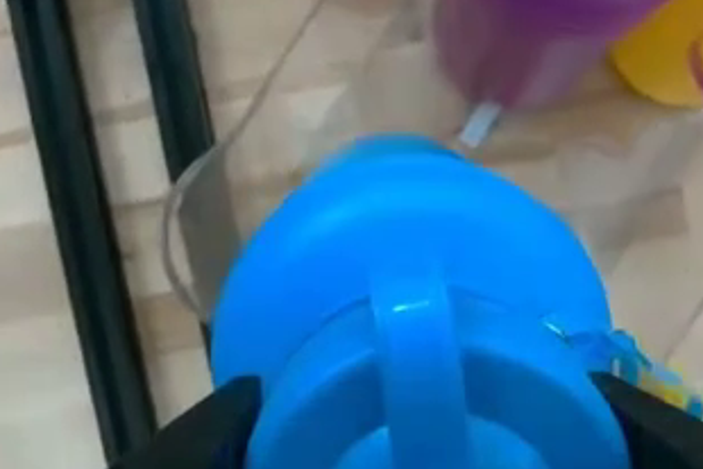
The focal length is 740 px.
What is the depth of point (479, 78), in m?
0.298
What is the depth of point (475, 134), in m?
0.332
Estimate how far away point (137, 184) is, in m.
0.341
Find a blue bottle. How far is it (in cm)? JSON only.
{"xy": [413, 322], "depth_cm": 7.8}
